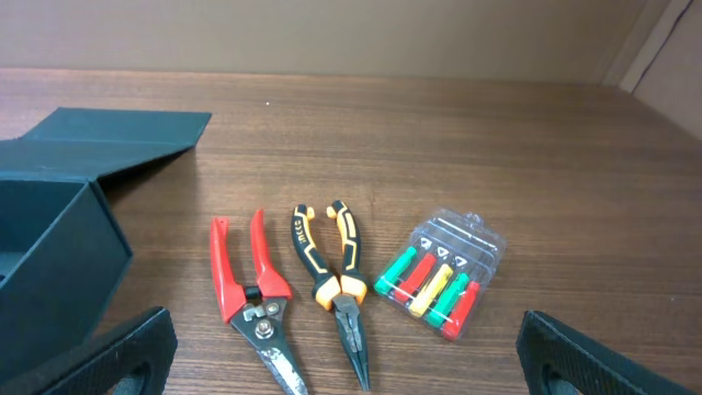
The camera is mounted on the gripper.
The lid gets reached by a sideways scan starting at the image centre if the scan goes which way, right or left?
left
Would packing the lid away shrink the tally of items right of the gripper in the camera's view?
no
